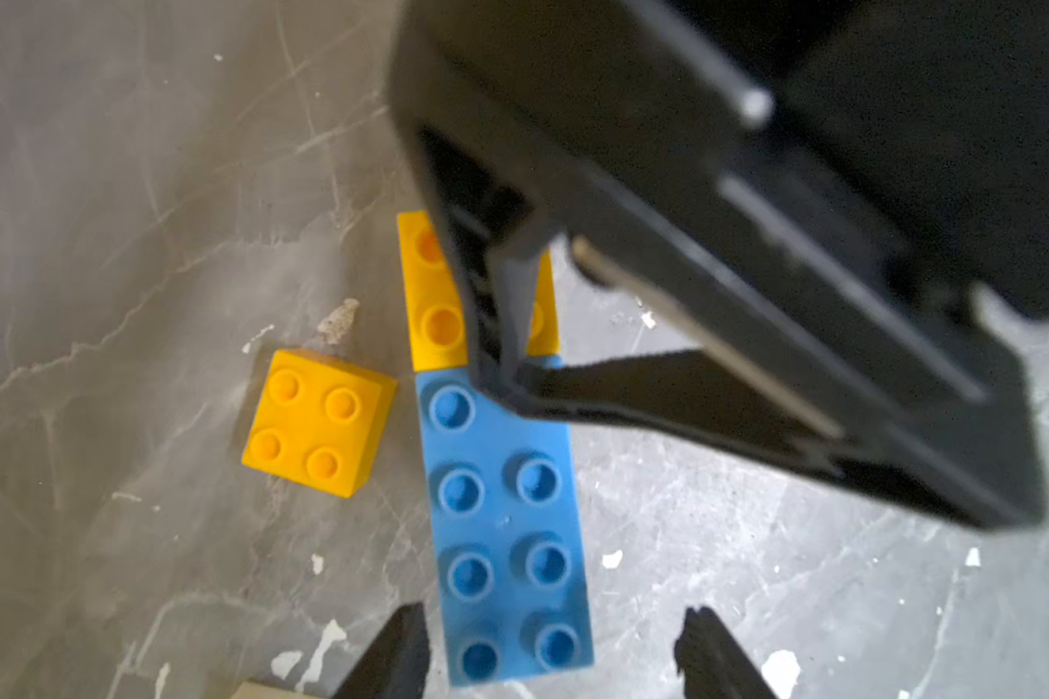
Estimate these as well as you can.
The yellow square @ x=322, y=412 should sit in the middle of the final image. Adding canvas is not allowed, only trimming: which side, right or left? -> Right.
Which arrow key, right or left, moves a cursor on this image from the yellow square toward the blue brick @ x=507, y=534? -> Right.
